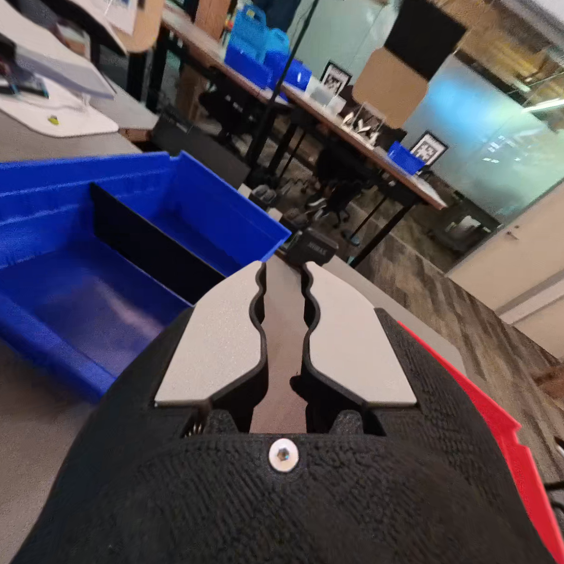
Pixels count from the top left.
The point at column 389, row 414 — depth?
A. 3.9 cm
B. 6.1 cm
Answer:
B. 6.1 cm
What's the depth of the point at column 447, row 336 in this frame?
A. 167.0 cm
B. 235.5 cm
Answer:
B. 235.5 cm
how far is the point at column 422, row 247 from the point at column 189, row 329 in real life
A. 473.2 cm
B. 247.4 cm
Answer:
A. 473.2 cm
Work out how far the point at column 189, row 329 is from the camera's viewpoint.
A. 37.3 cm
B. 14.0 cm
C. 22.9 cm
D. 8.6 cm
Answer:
D. 8.6 cm
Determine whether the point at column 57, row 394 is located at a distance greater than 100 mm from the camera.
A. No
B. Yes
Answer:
B. Yes
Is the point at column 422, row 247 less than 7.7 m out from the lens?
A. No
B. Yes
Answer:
B. Yes
